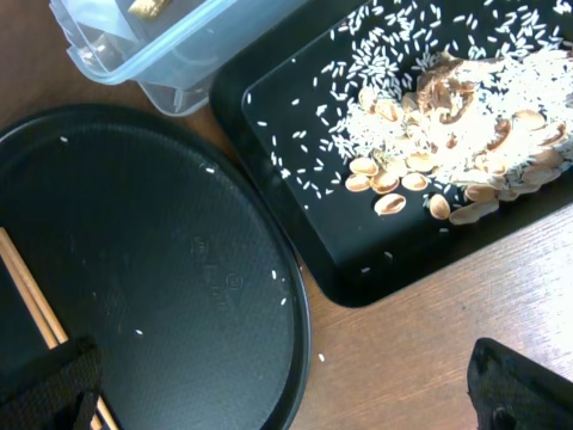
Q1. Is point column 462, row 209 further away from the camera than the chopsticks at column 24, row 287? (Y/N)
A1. N

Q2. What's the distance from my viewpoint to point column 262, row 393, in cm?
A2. That's 33.1 centimetres.

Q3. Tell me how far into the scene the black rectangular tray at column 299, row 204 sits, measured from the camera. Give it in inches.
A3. It's about 11.8 inches away.

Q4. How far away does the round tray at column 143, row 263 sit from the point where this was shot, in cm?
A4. Estimated at 33.5 centimetres.

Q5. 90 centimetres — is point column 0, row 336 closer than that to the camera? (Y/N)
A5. Y

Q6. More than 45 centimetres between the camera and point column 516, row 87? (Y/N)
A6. N

